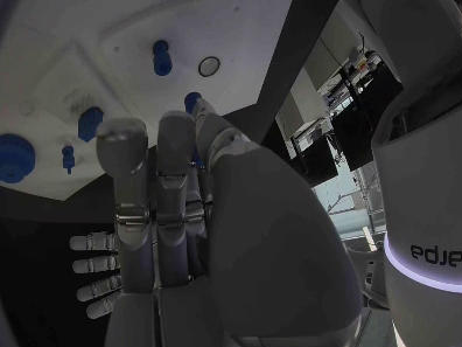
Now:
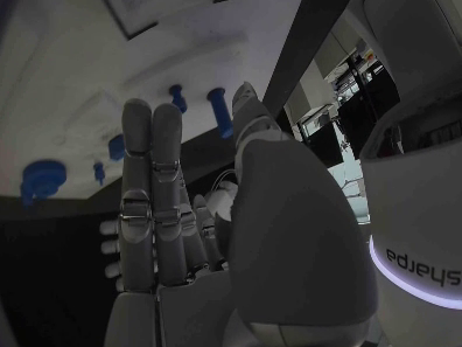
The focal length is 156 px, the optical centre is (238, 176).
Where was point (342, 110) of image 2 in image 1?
[335, 123]
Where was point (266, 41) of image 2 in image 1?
[268, 5]
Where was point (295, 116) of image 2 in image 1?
[288, 130]
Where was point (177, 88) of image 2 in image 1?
[163, 45]
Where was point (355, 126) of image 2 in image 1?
[350, 134]
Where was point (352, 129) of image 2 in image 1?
[348, 137]
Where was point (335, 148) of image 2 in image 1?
[329, 162]
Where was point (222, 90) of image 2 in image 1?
[216, 61]
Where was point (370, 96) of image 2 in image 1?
[364, 106]
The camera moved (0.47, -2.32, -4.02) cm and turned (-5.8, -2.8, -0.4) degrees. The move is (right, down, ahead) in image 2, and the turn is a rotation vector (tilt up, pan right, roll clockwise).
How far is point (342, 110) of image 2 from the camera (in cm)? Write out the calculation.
Match in image 1: (335, 123)
Lens distortion: too large to triangulate
Estimated depth ≈ 97.1 cm
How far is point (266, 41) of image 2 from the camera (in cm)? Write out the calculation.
Match in image 1: (268, 5)
Lens distortion: too large to triangulate
Estimated depth ≈ 13.1 cm
